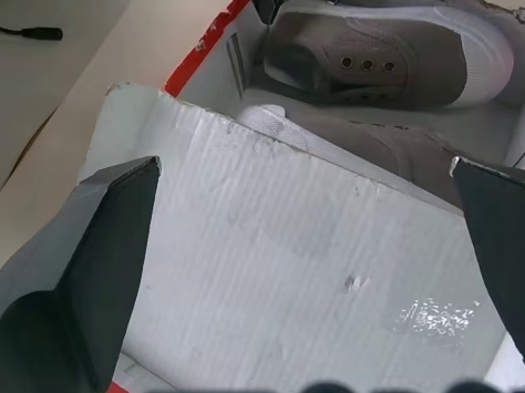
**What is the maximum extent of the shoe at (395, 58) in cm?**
15.7

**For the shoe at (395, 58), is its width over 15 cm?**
No.

